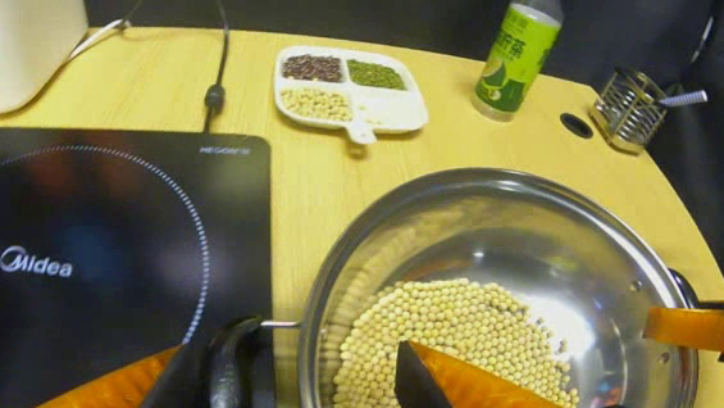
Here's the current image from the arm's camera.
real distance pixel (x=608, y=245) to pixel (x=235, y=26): 0.61m
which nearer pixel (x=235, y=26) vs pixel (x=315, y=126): pixel (x=315, y=126)
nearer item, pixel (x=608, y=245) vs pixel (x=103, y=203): pixel (x=103, y=203)
